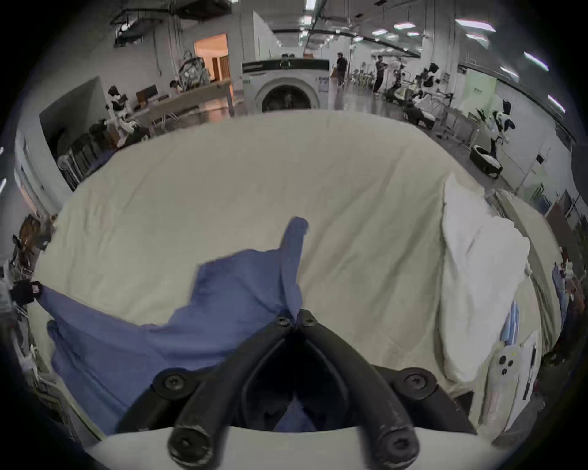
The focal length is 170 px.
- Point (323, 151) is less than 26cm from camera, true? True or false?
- False.
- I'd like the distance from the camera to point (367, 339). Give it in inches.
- It's roughly 6.2in from the lens.
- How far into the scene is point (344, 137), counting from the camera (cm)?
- About 43.2cm from the camera.
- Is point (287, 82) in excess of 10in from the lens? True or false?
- True.
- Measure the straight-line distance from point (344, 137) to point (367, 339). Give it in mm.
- About 483mm, straight-line.
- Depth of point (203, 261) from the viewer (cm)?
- 22.2cm from the camera.
